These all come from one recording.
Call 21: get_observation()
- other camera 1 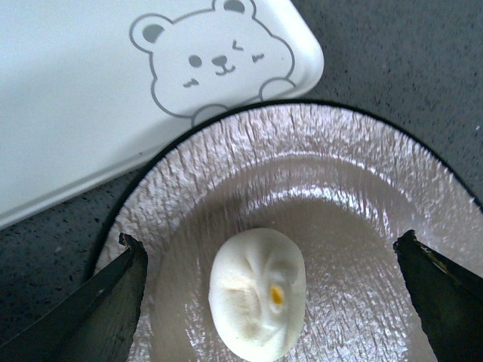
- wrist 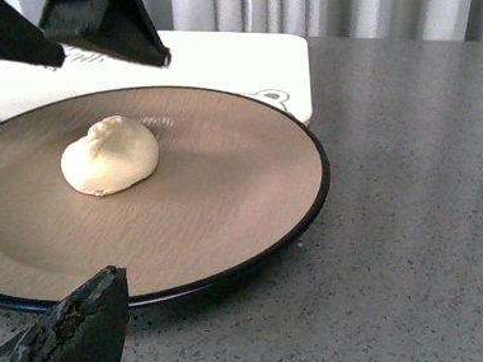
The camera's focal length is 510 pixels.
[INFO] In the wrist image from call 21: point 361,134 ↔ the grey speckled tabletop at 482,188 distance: 114 mm.
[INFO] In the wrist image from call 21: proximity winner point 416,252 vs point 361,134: Point 416,252.
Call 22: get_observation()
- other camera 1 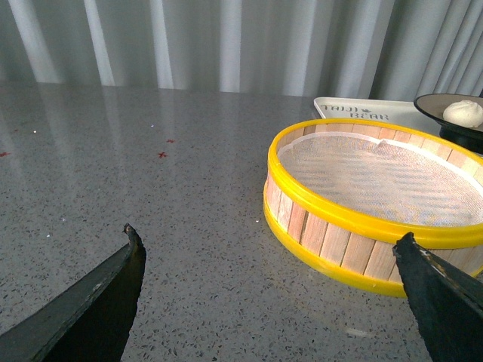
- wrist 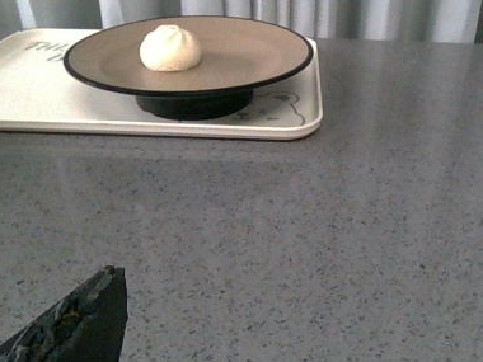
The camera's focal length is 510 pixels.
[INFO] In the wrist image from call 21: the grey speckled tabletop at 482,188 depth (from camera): 354 mm.
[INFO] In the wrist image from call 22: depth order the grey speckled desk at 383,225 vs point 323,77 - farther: Point 323,77.
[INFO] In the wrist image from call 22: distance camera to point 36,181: 380 mm.
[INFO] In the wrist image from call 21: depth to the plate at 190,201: 305 mm.
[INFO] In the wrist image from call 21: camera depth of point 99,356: 91 mm.
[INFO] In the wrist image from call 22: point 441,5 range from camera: 666 mm.
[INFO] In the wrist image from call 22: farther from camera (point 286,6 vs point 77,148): Point 286,6.
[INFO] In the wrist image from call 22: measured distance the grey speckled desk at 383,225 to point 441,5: 472 mm.
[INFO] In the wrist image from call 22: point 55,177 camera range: 384 mm.
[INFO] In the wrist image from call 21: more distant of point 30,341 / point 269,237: Point 269,237.
